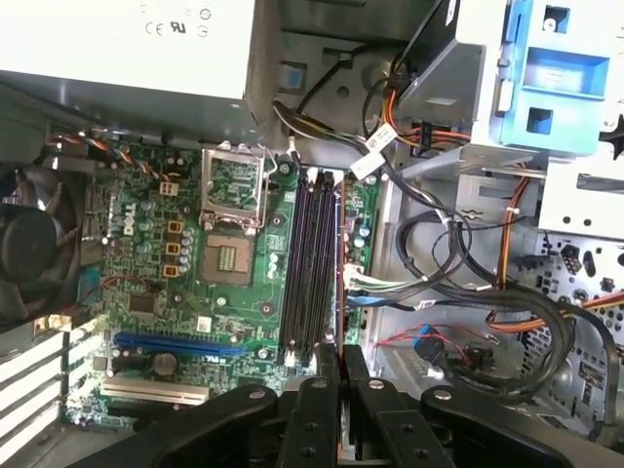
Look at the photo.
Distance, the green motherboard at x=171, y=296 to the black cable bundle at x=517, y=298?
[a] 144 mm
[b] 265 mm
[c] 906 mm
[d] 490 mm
b
